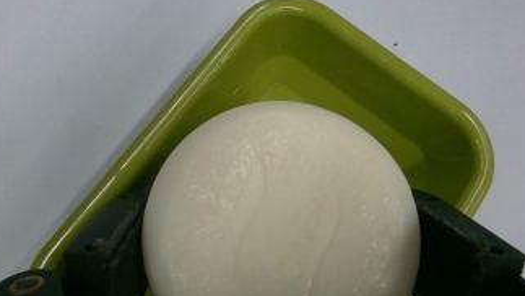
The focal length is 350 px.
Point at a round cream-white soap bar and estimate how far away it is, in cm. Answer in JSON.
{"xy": [282, 235], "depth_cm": 7.3}
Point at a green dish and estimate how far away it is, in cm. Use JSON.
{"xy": [293, 54], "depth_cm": 13.0}
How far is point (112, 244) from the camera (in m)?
0.069
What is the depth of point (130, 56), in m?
0.147
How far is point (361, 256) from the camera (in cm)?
7.3
